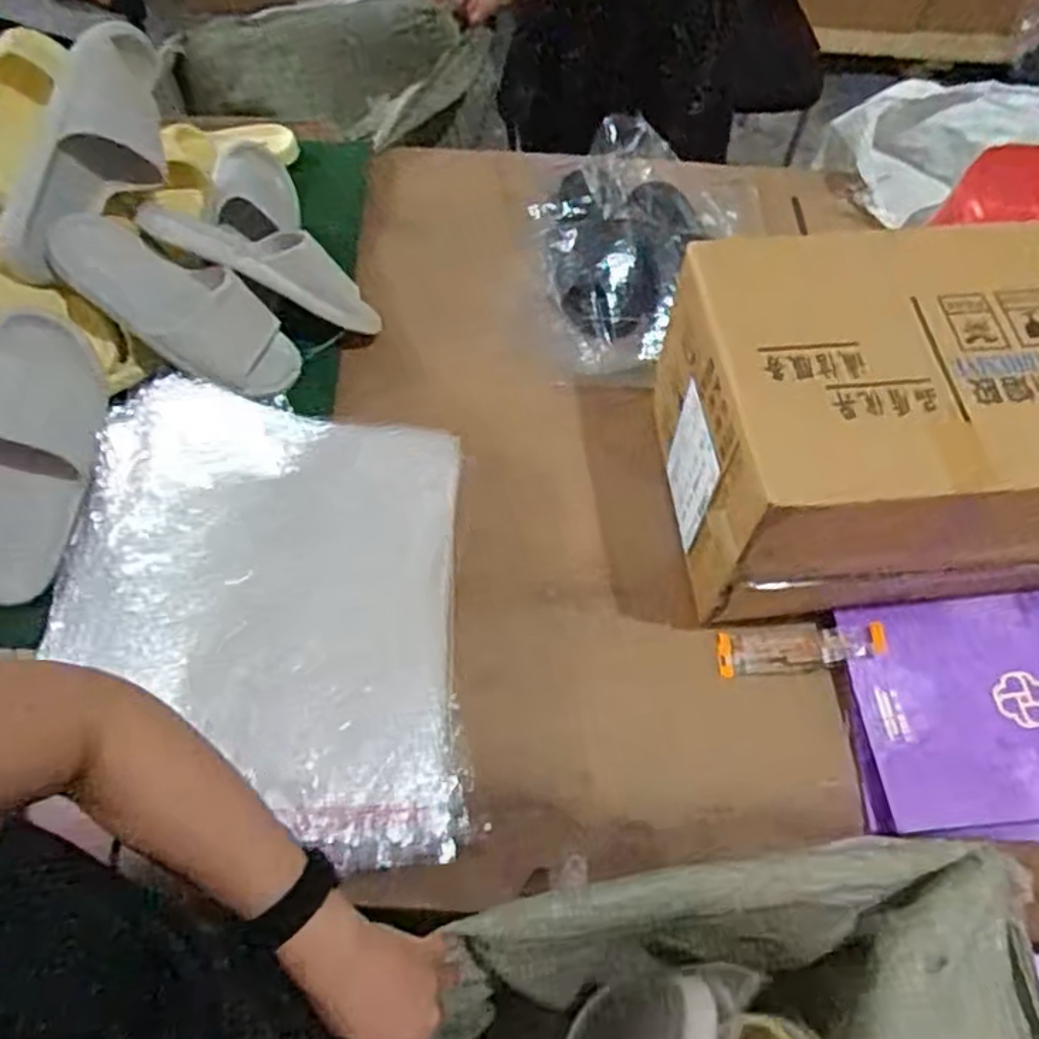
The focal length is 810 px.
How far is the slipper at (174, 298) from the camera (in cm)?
86.7
